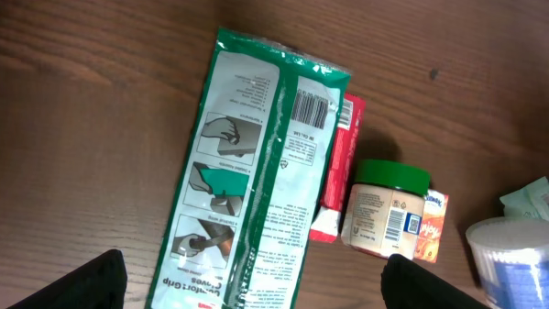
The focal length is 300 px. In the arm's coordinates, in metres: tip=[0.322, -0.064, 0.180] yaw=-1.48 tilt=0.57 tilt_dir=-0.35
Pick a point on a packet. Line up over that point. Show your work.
Packet: at (224, 286)
Spot straight below the gripper: (203, 213)
Gap right in the image ≈ 0.019 m
Gap up in the image ≈ -0.065 m
Image right, in the arm's axes = (cos(yaw), sin(yaw)) = (cos(-1.48), sin(-1.48)) = (0.091, -0.996)
Image up, in the arm's axes = (-sin(yaw), cos(yaw)) = (0.996, 0.091)
Move = gap right * image right + gap up * image up = 0.019 * (0.091, -0.996) + (-0.065) * (0.996, 0.091) = (-0.063, -0.025) m
New position = tip + move = (0.322, -0.064) + (-0.063, -0.025) = (0.259, -0.089) m
Distance to move = sqrt((-0.063)^2 + (-0.025)^2) = 0.068 m
Lined up to begin with (within 0.02 m)? 0.068 >= 0.02, so no
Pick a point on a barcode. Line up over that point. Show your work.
Barcode: at (312, 104)
Spot straight below the gripper: (203, 213)
Gap right in the image ≈ 0.102 m
Gap up in the image ≈ 0.103 m
Image right, in the arm's axes = (cos(yaw), sin(yaw)) = (cos(-1.48), sin(-1.48)) = (0.091, -0.996)
Image up, in the arm's axes = (-sin(yaw), cos(yaw)) = (0.996, 0.091)
Move = gap right * image right + gap up * image up = 0.102 * (0.091, -0.996) + 0.103 * (0.996, 0.091) = (0.112, -0.092) m
New position = tip + move = (0.322, -0.064) + (0.112, -0.092) = (0.434, -0.156) m
Distance to move = sqrt(0.112^2 + (-0.092)^2) = 0.145 m
Lined up to begin with (within 0.02 m)? 0.145 >= 0.02, so no
